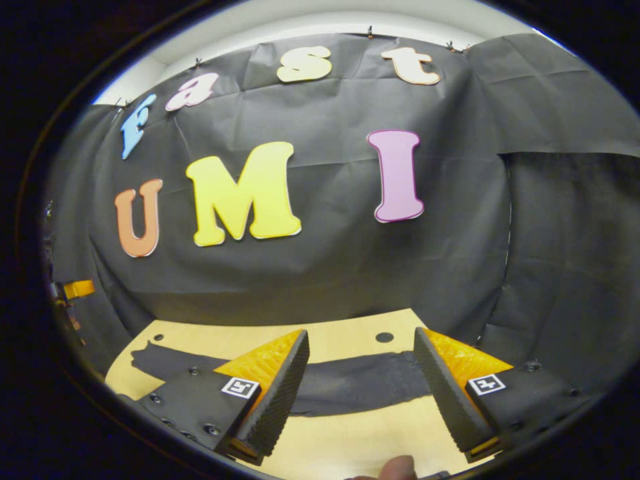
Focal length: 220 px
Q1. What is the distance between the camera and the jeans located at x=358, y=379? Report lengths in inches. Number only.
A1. 16.2

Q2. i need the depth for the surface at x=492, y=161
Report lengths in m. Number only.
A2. 0.600

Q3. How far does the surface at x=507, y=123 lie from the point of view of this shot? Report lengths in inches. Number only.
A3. 19.5

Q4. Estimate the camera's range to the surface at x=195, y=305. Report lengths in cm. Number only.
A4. 64.3

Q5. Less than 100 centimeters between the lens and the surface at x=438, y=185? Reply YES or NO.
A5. YES.

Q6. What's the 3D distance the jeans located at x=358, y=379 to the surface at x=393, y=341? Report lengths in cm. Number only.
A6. 18.7

